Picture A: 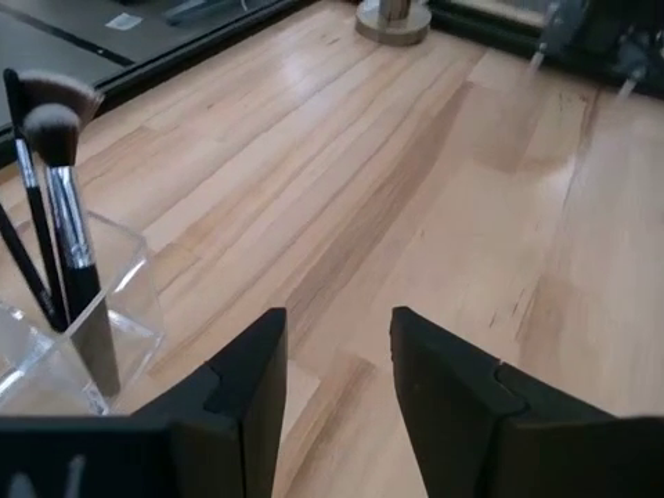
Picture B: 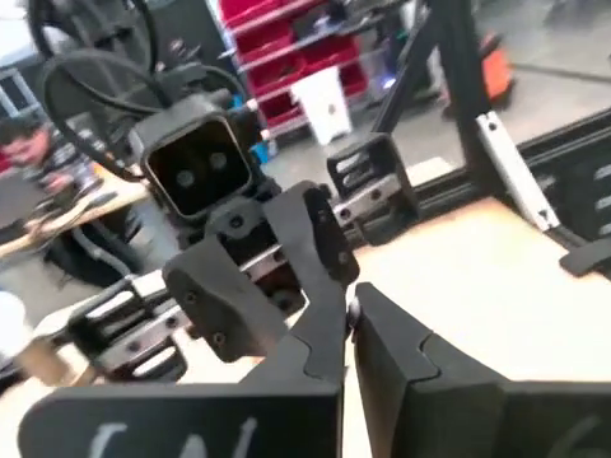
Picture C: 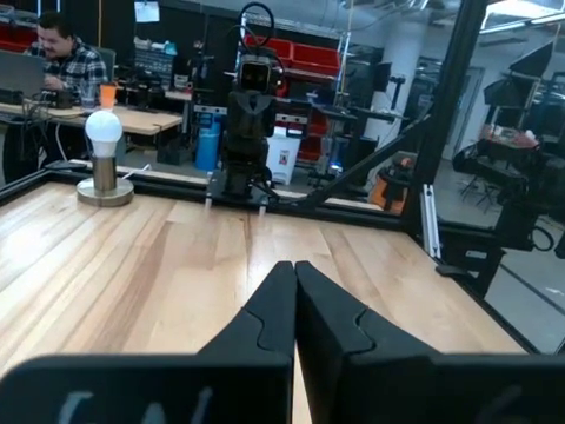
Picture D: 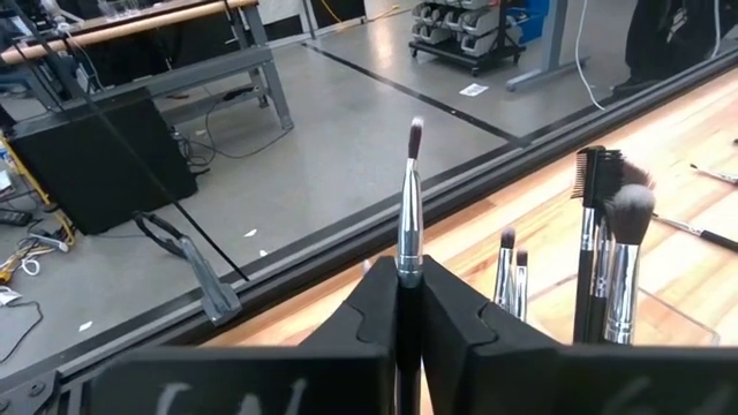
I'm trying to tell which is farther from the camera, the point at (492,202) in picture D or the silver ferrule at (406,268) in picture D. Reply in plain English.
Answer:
It's the point at (492,202) in picture D.
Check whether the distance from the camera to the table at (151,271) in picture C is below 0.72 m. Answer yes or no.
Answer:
yes
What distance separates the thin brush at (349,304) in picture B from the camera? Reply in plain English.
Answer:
0.092 m or so.
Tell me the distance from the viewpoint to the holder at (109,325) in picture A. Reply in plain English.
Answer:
The holder at (109,325) in picture A sits about 0.207 m away.
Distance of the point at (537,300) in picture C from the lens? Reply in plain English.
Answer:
The depth is 2.610 m.
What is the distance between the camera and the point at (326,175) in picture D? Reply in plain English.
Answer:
Looks like 2.127 m.
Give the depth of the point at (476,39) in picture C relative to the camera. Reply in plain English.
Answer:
Estimated at 0.698 m.
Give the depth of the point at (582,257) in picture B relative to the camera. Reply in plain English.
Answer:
Roughly 0.366 m.
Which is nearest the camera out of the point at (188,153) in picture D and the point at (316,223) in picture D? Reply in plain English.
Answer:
Should be the point at (316,223) in picture D.
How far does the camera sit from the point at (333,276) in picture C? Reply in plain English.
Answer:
The camera is 0.556 m from the point at (333,276) in picture C.
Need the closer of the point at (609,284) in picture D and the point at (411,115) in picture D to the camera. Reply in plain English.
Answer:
It's the point at (609,284) in picture D.
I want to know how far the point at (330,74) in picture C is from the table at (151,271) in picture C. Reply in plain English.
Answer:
~4.017 m
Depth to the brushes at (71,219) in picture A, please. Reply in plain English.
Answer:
Roughly 0.195 m.
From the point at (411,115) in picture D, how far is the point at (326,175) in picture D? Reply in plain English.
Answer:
Estimated: 0.812 m.
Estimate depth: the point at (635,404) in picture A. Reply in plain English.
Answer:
About 0.271 m.
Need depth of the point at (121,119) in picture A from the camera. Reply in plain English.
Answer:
Estimated at 0.391 m.
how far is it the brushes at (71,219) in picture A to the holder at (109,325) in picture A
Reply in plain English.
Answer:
Around 0.053 m, point to point.
